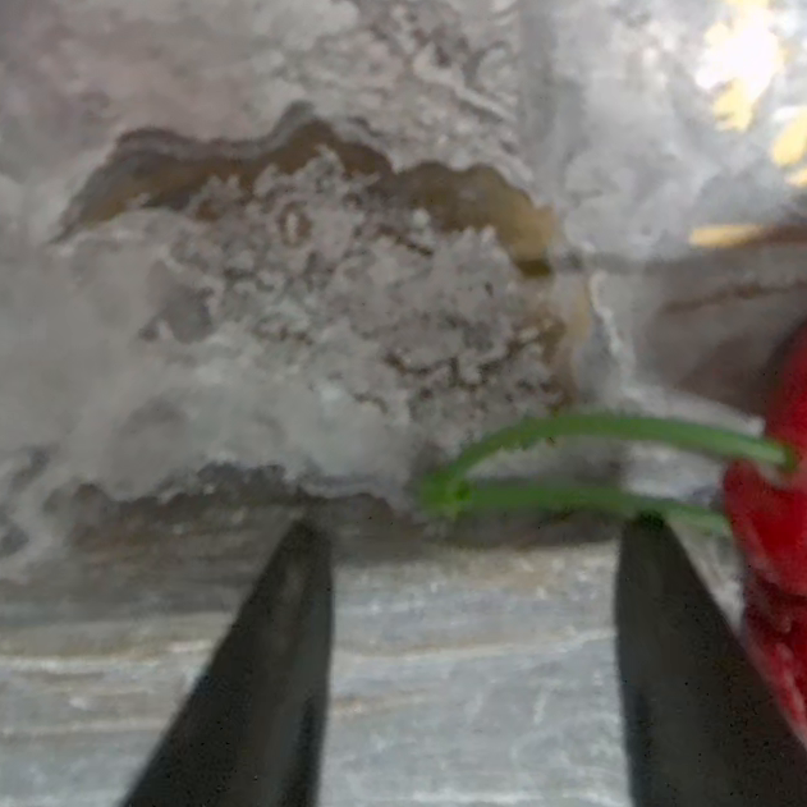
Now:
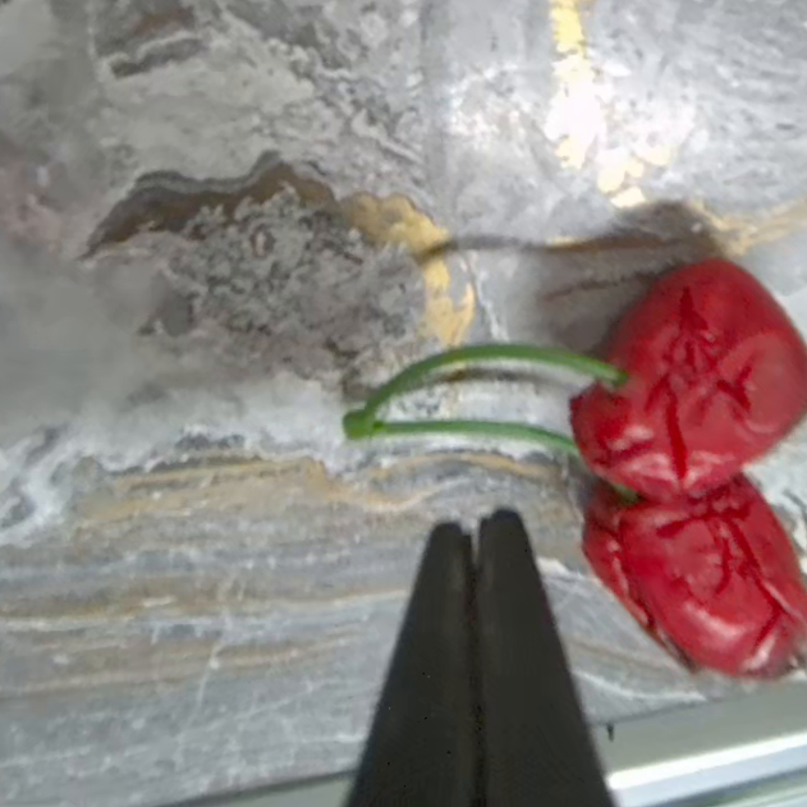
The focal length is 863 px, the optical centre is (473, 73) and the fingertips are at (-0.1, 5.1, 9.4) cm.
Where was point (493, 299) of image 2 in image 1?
[613, 307]
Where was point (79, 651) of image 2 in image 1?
[100, 695]
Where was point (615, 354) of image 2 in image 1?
[782, 421]
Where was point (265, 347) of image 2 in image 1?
[306, 359]
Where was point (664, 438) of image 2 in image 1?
out of view
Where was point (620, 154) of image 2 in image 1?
[805, 111]
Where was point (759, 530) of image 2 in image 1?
out of view
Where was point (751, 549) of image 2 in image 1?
out of view
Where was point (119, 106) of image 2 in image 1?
[84, 38]
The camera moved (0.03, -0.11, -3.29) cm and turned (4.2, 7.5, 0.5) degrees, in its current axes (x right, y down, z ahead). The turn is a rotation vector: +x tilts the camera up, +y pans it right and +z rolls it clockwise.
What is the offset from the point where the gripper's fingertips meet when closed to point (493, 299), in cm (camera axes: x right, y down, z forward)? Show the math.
Match in image 1: (613, 307)
Lens distortion: small
With the camera's turn undone = (613, 307) rotated by (-4.2, -7.5, -0.5) degrees = (503, 372)
Parallax in y = 372 - 299 = 73 px
Pixels from centre = 372 - 73 = 299 px
Depth = (focal length × move down - pixels from centre × move ahead) / parallax = (863 × (-0.11) - 299 × (-3.29)) / 73 = (-94.93 - (-983.71)) / 73 = 888.78 / 73 = 12.2 cm
Right of the camera ≈ 0.3 cm
Down from the camera ≈ 3.0 cm
Offset = (right, down, depth) - fingertips = (0.3, 3.0, 12.2) - (-0.1, 5.1, 9.4) = (0.4, -2.1, 2.8) cm
Between the fingers? no
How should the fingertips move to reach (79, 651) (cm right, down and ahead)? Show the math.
Match in image 1: (100, 695)
Lens distortion: small
With the camera's turn undone = (100, 695) rotated by (-4.2, -7.5, -0.5) degrees = (-65, 852)
Parallax in y = 852 - 651 = 201 px
Pixels from centre = 852 - 73 = 779 px
Depth = (focal length × move down - pixels from centre × move ahead) / parallax = (863 × (-0.11) - 779 × (-3.29)) / 201 = (-94.93 - (-2562.91)) / 201 = 2467.98 / 201 = 12.3 cm
Right of the camera ≈ -5.6 cm
Down from the camera ≈ 7.7 cm
Offset = (right, down, depth) - fingertips = (-5.6, 7.7, 12.3) - (-0.1, 5.1, 9.4) = (-5.5, 2.6, 2.9) cm
Between the fingers? no
